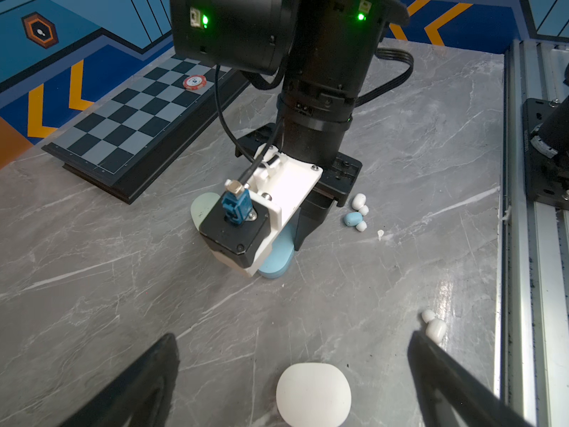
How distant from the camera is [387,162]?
33.6 centimetres

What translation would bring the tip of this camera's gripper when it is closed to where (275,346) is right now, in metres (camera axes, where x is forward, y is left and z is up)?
(0.136, 0.011, -0.069)

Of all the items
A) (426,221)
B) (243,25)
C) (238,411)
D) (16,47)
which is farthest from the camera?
(16,47)

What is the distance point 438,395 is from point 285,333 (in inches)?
6.79

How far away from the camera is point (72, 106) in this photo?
1.588 ft

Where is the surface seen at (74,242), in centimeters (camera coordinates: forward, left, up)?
(31.5, 26.5, -3.4)

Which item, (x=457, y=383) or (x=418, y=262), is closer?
(x=457, y=383)

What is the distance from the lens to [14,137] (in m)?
0.425

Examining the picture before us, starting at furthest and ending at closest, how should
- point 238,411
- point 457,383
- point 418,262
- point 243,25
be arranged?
point 418,262 > point 238,411 > point 243,25 > point 457,383

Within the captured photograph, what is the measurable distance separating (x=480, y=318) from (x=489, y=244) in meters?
0.083

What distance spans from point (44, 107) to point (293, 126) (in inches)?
21.03

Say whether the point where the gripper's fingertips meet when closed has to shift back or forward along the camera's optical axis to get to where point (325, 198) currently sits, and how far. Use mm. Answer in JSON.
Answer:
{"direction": "forward", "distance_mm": 101}

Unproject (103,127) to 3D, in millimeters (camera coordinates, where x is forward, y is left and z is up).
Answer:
(374, 276, 123)

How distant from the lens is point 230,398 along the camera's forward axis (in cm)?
21.4

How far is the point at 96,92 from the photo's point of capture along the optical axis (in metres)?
0.512

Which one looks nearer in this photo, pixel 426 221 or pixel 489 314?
pixel 489 314

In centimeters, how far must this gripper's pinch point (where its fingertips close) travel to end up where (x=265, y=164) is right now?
9.9

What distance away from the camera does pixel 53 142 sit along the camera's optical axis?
0.367 meters

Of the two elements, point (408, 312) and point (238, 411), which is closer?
point (238, 411)

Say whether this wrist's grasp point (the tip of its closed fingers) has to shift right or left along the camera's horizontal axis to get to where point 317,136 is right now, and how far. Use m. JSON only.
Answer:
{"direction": "right", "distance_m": 0.022}

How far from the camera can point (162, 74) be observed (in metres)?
0.444

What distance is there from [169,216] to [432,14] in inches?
26.00

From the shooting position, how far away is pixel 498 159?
1.053 ft

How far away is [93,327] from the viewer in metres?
0.258

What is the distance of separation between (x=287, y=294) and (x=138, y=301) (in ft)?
0.529

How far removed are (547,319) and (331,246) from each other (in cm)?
21.4

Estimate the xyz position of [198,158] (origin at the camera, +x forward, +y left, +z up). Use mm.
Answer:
(375, 132, 81)
